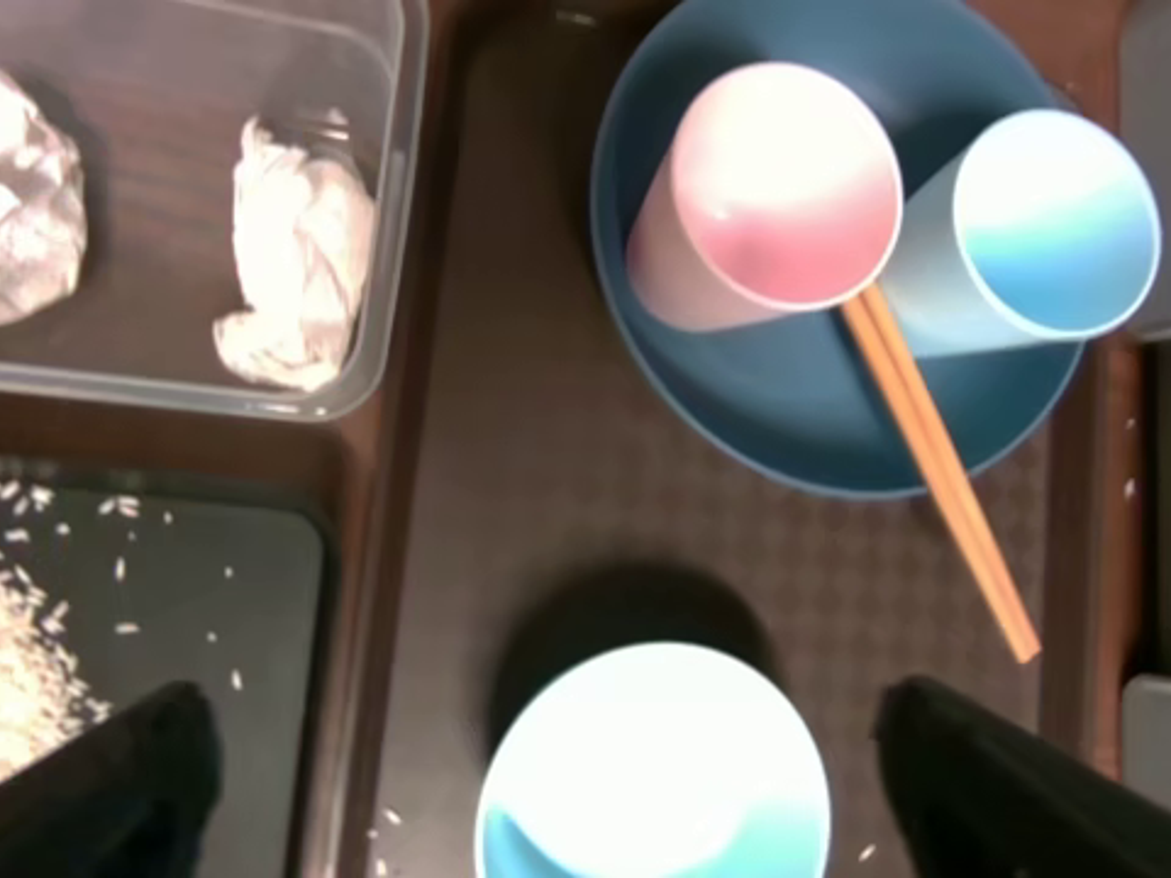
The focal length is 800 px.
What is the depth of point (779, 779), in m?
0.282
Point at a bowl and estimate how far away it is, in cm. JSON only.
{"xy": [659, 767], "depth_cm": 30.2}
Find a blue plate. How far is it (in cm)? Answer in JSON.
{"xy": [767, 381], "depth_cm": 32.5}
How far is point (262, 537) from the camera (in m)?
0.286
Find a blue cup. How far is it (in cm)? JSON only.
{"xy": [1020, 267], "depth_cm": 29.9}
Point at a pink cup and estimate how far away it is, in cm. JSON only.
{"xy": [767, 228], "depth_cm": 29.3}
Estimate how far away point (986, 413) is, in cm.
30.3
